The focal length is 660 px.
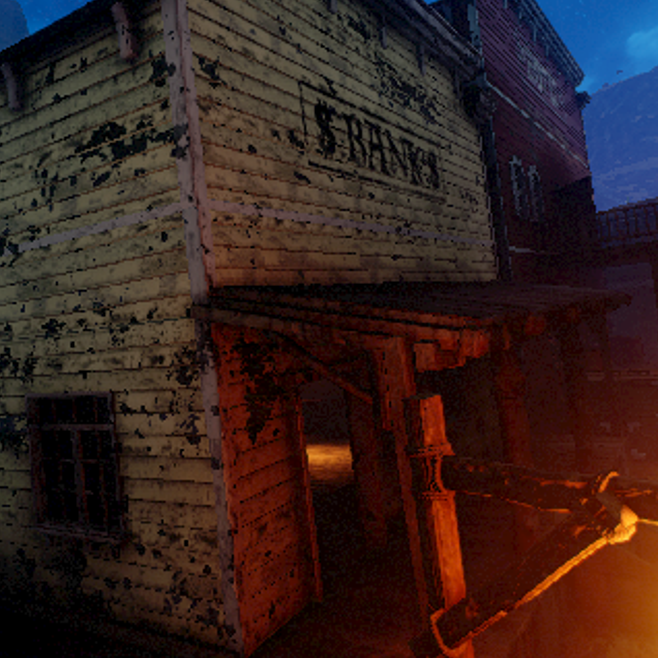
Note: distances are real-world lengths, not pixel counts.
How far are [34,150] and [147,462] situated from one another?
3.65 metres

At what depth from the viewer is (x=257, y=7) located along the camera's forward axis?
711 cm

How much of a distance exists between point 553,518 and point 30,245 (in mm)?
7329

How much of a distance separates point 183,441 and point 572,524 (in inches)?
155

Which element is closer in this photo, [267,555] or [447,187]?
[267,555]

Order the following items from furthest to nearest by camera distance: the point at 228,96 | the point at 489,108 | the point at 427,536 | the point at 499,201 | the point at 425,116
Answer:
1. the point at 499,201
2. the point at 489,108
3. the point at 425,116
4. the point at 228,96
5. the point at 427,536

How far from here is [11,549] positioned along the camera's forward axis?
294 inches

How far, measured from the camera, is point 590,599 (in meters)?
8.43

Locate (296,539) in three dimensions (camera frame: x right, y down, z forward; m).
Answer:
(-0.36, 2.10, 6.84)

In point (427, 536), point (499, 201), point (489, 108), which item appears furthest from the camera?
point (499, 201)

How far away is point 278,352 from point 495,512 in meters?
4.45

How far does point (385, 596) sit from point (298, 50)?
6200 millimetres

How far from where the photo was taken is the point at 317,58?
8295mm

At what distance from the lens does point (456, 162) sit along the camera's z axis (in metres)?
13.0

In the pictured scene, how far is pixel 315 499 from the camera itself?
1072 cm

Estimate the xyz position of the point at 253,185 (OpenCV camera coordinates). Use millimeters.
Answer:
(-795, -1498, 6731)

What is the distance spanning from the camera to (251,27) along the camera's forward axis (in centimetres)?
698

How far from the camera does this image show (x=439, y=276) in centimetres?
1148

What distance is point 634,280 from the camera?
1331 inches

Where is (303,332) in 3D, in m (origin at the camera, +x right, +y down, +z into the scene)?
(-0.22, 0.01, 5.24)

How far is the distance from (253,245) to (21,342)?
296 cm

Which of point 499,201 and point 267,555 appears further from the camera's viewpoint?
point 499,201

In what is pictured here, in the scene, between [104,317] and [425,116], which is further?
[425,116]
